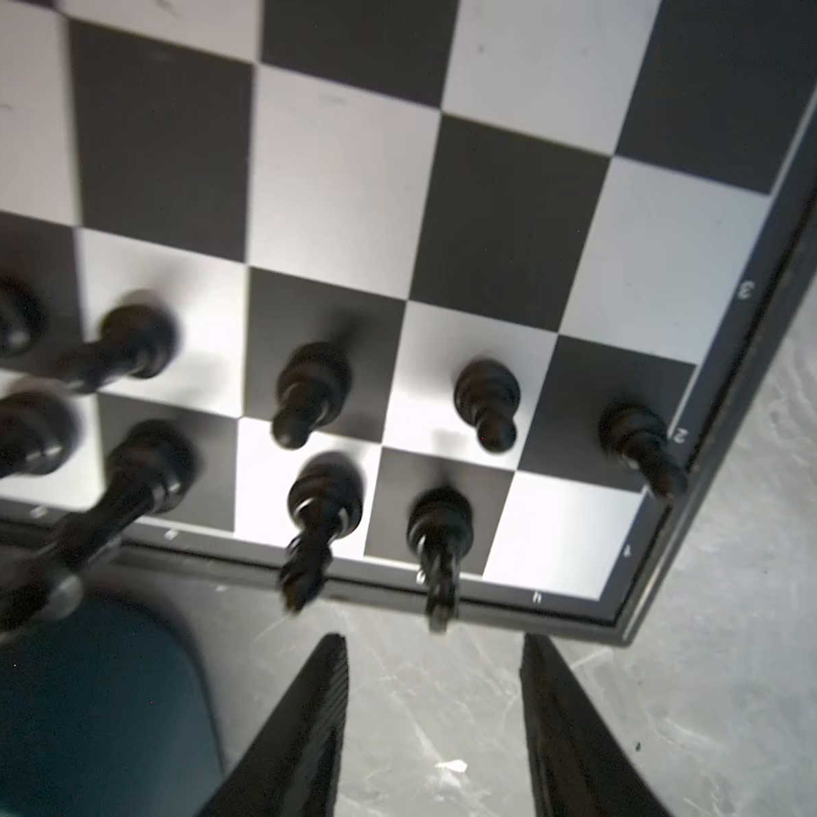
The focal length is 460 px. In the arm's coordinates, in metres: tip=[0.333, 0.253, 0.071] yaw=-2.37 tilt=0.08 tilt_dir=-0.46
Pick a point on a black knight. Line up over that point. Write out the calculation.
Black knight: at (439, 538)
Where the gripper would land: (429, 620)
Gap right in the image ≈ 0.002 m
Gap up in the image ≈ 0.006 m
Image right, in the arm's axes = (cos(yaw), sin(yaw)) = (cos(-2.37), sin(-2.37)) = (-0.717, -0.697)
Image up, in the arm's axes = (-sin(yaw), cos(yaw)) = (0.697, -0.717)
Move = gap right × image right + gap up × image up = 0.002 × (-0.717, -0.697) + 0.006 × (0.697, -0.717) = (0.003, -0.006) m
Target = tip + move = (0.333, 0.253) + (0.003, -0.006) = (0.336, 0.247) m
Distance to move = √(0.003² + (-0.006)²) = 0.007 m
Lined up already (within 0.02 m)? 0.007 < 0.02, so yes
